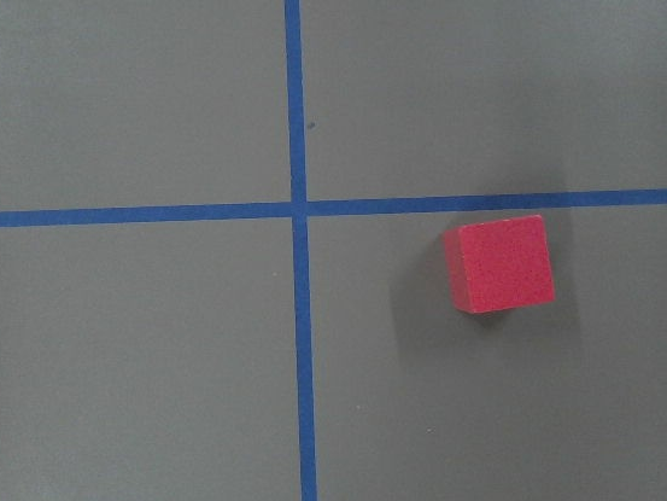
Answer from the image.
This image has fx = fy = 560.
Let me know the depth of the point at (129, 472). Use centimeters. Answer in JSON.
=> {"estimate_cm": 36.4}
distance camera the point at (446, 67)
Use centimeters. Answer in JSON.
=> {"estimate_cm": 37.5}
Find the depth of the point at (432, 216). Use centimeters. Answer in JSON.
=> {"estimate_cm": 37.2}
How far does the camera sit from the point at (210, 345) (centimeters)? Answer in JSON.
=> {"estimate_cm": 36.7}
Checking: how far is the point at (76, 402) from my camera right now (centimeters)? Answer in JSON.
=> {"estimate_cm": 36.4}
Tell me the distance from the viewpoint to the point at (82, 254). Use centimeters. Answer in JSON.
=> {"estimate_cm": 36.7}
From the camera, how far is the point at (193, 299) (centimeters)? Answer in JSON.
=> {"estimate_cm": 36.7}
